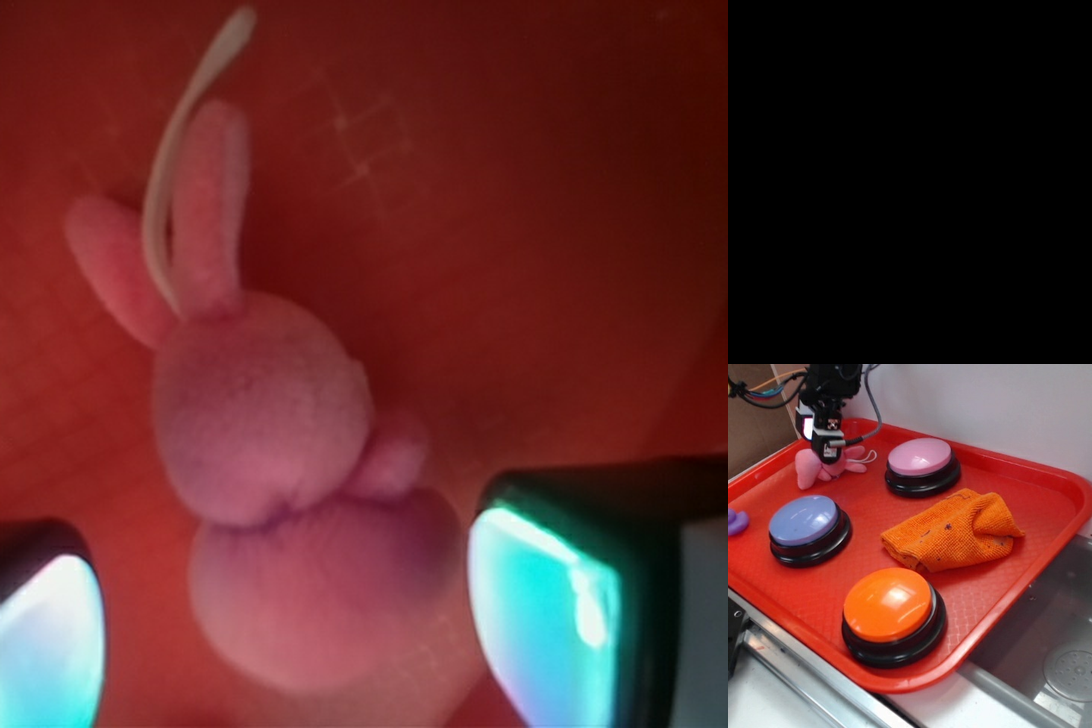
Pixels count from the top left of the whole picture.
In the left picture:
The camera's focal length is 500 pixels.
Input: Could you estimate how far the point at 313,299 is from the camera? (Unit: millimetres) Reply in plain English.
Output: From the lens, the point at 313,299 is about 90 mm away.
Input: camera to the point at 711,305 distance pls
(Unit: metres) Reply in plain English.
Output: The point at 711,305 has a depth from the camera of 0.107 m.
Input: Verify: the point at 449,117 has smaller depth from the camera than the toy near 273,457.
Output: no
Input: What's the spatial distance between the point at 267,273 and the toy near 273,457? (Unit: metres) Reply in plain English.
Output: The estimated distance from the toy near 273,457 to the point at 267,273 is 0.036 m.
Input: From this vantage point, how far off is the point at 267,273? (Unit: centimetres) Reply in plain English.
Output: The distance between the lens and the point at 267,273 is 8.6 cm.
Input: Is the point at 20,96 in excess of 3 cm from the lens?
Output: yes
